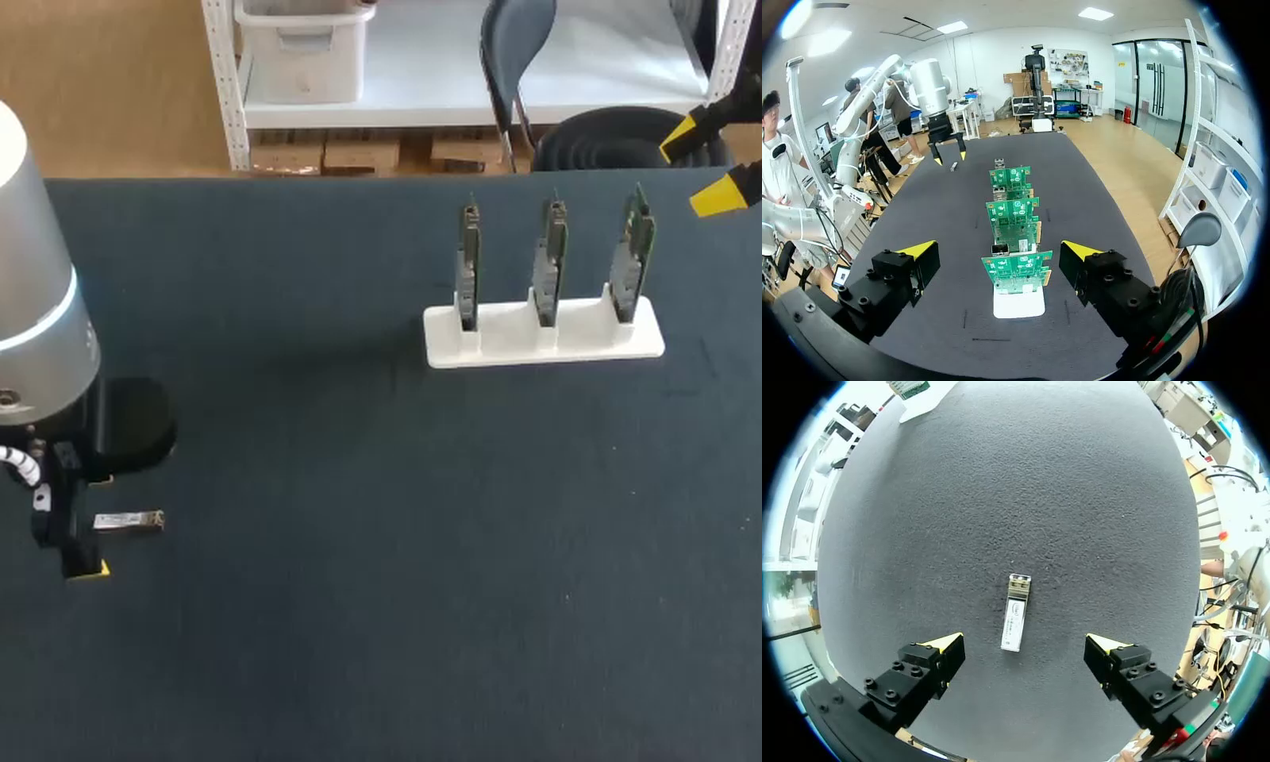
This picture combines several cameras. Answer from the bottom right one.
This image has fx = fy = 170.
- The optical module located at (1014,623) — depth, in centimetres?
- 11 cm
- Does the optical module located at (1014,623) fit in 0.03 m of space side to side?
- Yes
